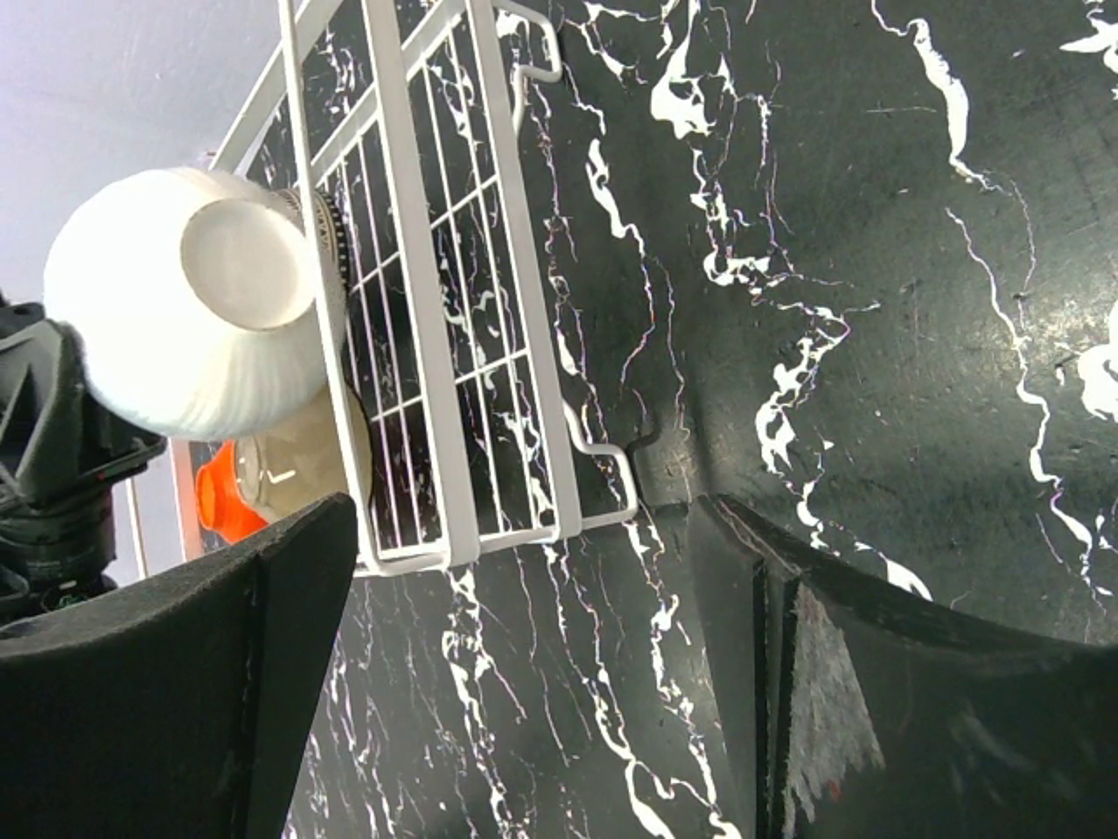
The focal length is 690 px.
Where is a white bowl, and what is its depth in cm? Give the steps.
Location: (184, 270)
Endpoints: (172, 170), (191, 437)
Size in the image = √((191 − 172)² + (437 − 170)²) = 268 px
Real size ≈ 10.5 cm
Distance from the camera = focal length × real size / size in the image = 690 × 10.5 / 268 = 27.0 cm
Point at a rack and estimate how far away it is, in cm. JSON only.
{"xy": [448, 359], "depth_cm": 26.0}
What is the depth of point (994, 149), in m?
0.208
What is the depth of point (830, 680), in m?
0.078
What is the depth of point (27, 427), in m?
0.279
